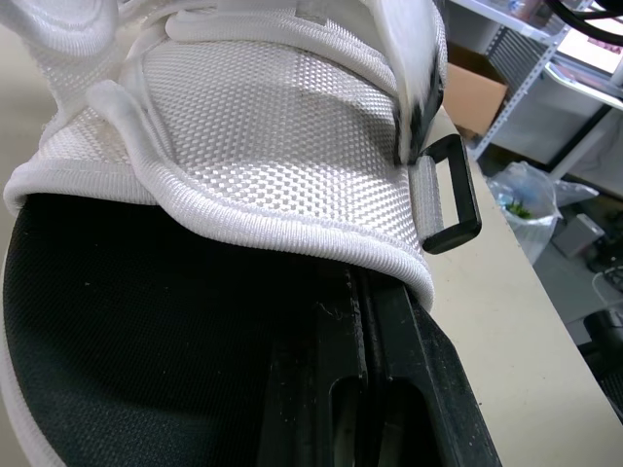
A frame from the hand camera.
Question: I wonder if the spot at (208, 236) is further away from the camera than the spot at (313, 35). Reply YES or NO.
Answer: NO

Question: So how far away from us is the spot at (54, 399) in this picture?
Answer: From the look of it, the spot at (54, 399) is 69 millimetres from the camera.

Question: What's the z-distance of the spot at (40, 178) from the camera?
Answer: The z-distance from the camera to the spot at (40, 178) is 75 millimetres.

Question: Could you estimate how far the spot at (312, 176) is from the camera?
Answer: The distance from the camera to the spot at (312, 176) is 71 millimetres.

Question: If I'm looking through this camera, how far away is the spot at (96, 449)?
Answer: In this image, the depth of the spot at (96, 449) is roughly 68 millimetres.

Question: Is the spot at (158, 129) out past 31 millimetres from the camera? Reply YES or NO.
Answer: YES

